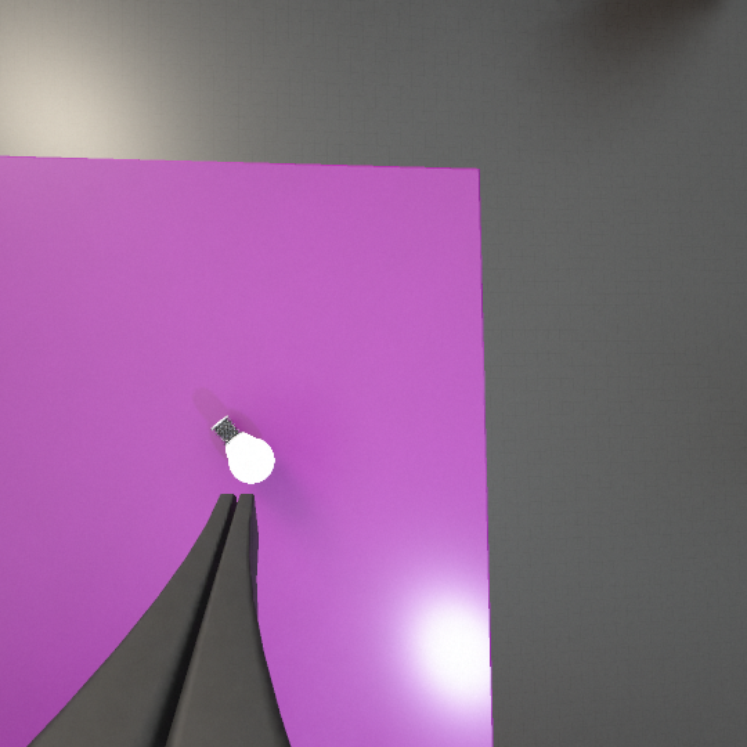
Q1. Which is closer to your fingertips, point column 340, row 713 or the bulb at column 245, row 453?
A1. That's the bulb at column 245, row 453.

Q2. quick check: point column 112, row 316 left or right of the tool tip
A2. It's left for point column 112, row 316.

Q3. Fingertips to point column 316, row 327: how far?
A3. About 31.7 centimeters straight-line.

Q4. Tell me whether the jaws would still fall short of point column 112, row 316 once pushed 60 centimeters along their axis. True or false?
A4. False

